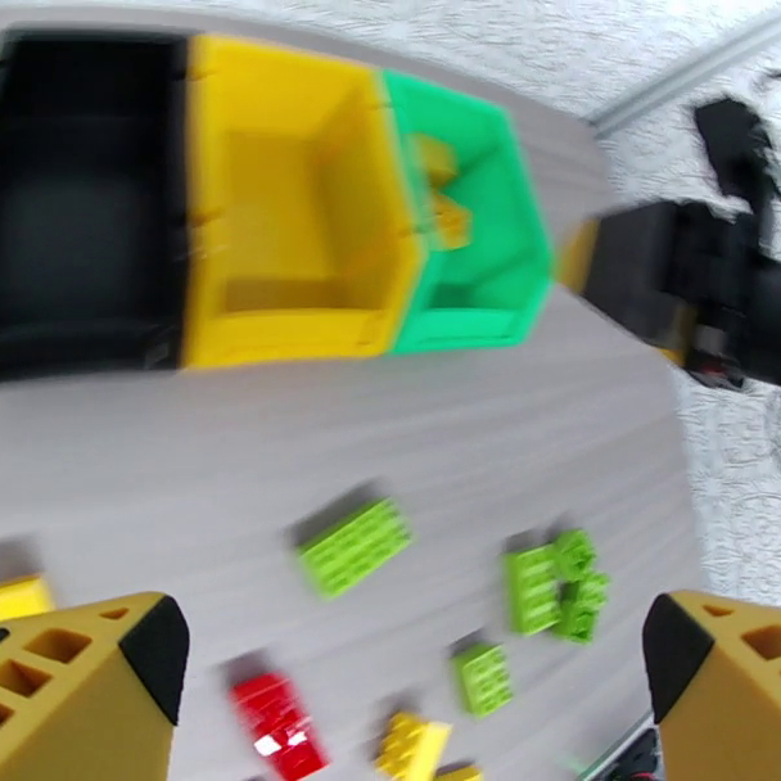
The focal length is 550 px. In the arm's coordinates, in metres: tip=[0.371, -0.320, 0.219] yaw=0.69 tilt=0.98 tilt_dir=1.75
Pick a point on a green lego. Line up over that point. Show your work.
Green lego: pixel (341, 556)
Where the gripper would land: (166, 579)
Error right in the picture ≈ 0.092 m
Error up in the picture ≈ 0.019 m
Picture right, in the arm's axes = (cos(yaw), sin(yaw)) = (cos(0.69), sin(0.69)) = (0.771, 0.637)
Picture up, in the arm's axes = (-sin(yaw), cos(yaw)) = (-0.637, 0.771)
Move = error right × picture right + error up × picture up = 0.092 × (0.771, 0.637) + 0.019 × (-0.637, 0.771) = (0.059, 0.073) m
Target = tip + move = (0.371, -0.320) + (0.059, 0.073) = (0.430, -0.247) m
Length of the move = √(0.059² + 0.073²) = 0.094 m
Lined up before moving (within 0.02 m)? 0.094 ≥ 0.02, so no
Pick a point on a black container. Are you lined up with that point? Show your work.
Black container: pixel (68, 248)
Where the gripper would land: (166, 579)
Error right in the picture ≈ -0.082 m
Error up in the picture ≈ 0.166 m
Picture right, in the arm's axes = (cos(yaw), sin(yaw)) = (cos(0.69), sin(0.69)) = (0.771, 0.637)
Picture up, in the arm's axes = (-sin(yaw), cos(yaw)) = (-0.637, 0.771)
Move = error right × picture right + error up × picture up = -0.082 × (0.771, 0.637) + 0.166 × (-0.637, 0.771) = (-0.169, 0.076) m
Target = tip + move = (0.371, -0.320) + (-0.169, 0.076) = (0.202, -0.244) m
Length of the move = √((-0.169)² + 0.076²) = 0.185 m
Lined up (within 0.02 m)? 0.185 ≥ 0.02, so no
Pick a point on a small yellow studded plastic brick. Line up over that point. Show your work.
Small yellow studded plastic brick: pixel (415, 741)
Where the gripper would land: (166, 579)
Error right in the picture ≈ 0.140 m
Error up in the picture ≈ -0.101 m
Picture right, in the arm's axes = (cos(yaw), sin(yaw)) = (cos(0.69), sin(0.69)) = (0.771, 0.637)
Picture up, in the arm's axes = (-sin(yaw), cos(yaw)) = (-0.637, 0.771)
Move = error right × picture right + error up × picture up = 0.140 × (0.771, 0.637) + (-0.101) × (-0.637, 0.771) = (0.172, 0.011) m
Target = tip + move = (0.371, -0.320) + (0.172, 0.011) = (0.543, -0.309) m
Length of the move = √(0.172² + 0.011²) = 0.172 m
Lined up before moving (within 0.02 m)? 0.172 ≥ 0.02, so no
